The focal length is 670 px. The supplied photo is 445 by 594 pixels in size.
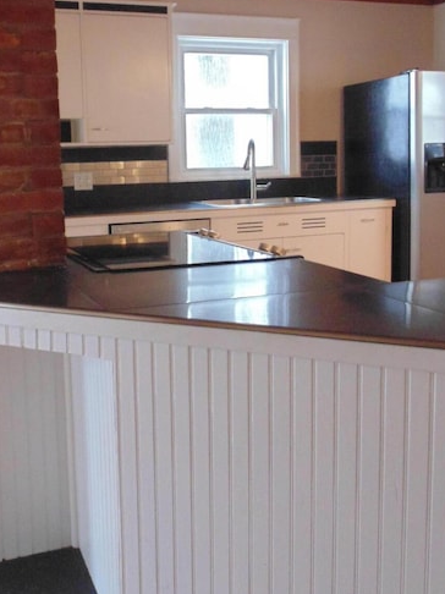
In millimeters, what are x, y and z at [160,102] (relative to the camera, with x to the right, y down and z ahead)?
(-382, -1210, 4077)

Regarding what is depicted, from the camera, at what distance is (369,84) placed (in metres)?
4.61

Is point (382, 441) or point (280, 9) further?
point (280, 9)

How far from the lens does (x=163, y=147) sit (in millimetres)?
4458

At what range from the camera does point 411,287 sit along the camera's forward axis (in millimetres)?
1583

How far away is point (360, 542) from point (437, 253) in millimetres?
3454

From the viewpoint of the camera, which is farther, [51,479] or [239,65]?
[239,65]

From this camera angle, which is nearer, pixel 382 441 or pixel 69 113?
pixel 382 441

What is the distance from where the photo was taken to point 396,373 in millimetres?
1175

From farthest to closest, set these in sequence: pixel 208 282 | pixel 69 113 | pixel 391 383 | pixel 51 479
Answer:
1. pixel 69 113
2. pixel 51 479
3. pixel 208 282
4. pixel 391 383

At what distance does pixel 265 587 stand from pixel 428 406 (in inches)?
18.9

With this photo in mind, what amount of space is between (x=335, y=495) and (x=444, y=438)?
0.22m

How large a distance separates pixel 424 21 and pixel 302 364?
475cm

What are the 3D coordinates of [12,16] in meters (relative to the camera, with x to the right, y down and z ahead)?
(-0.54, -0.73, 1.65)

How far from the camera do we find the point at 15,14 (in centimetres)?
165

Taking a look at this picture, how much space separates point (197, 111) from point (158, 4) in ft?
2.73

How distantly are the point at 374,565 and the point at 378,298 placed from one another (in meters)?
0.50

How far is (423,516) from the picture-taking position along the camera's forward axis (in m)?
1.23

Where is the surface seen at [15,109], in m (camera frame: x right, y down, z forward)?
(-0.54, -0.49, 1.70)

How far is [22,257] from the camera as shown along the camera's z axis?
1.80 metres

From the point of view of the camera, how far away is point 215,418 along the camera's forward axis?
4.24 feet

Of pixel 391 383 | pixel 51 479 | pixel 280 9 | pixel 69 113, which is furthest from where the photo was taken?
pixel 280 9

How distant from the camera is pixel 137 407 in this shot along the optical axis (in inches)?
52.4
